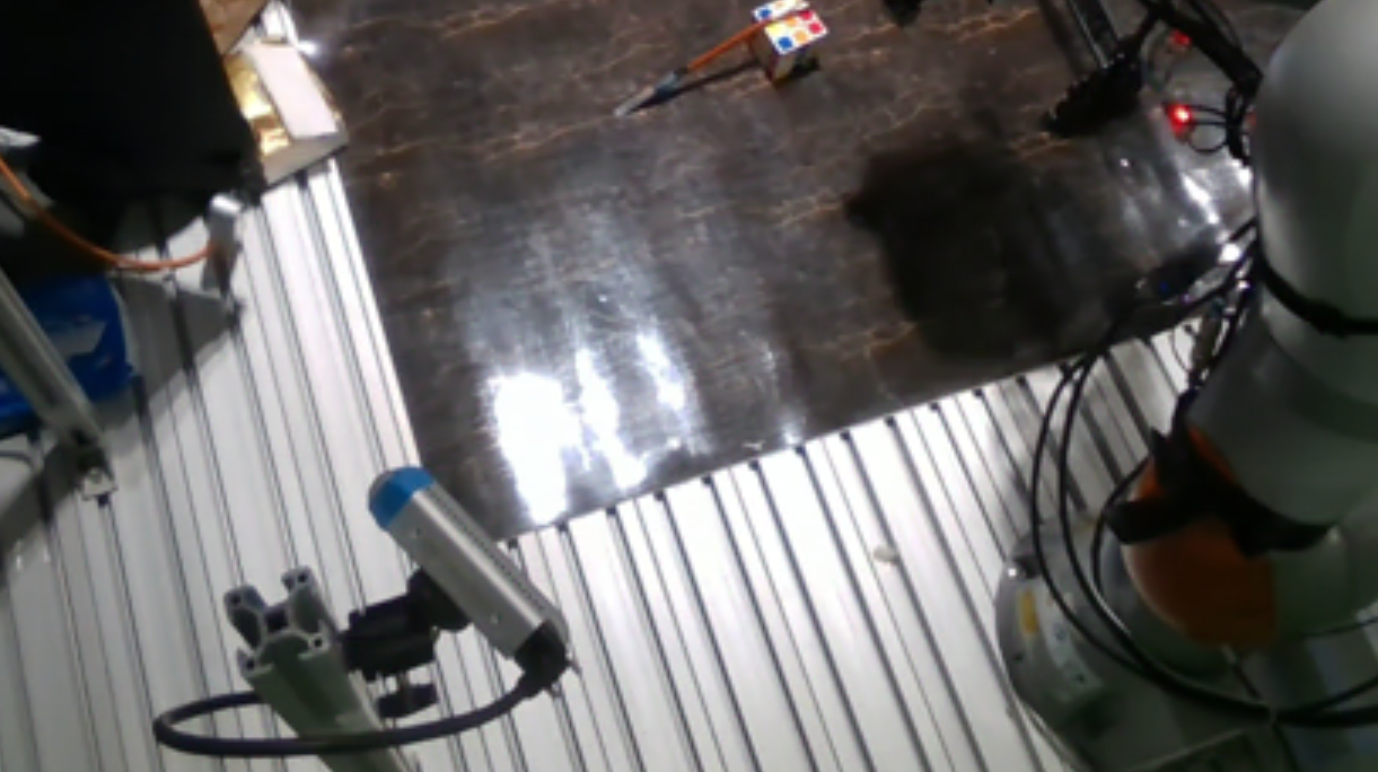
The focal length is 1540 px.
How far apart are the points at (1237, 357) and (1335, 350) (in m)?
0.094
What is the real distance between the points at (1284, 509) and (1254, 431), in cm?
4.9
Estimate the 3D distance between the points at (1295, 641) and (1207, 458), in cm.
13.8
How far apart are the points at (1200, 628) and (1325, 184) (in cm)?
36.3
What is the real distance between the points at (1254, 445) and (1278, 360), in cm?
6.1
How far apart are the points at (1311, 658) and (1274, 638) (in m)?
0.043
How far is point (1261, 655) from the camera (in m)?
0.971
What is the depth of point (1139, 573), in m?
0.977
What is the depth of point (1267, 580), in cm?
92.8
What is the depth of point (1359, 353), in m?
0.819
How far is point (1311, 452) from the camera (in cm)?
87.8
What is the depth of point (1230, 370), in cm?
92.4
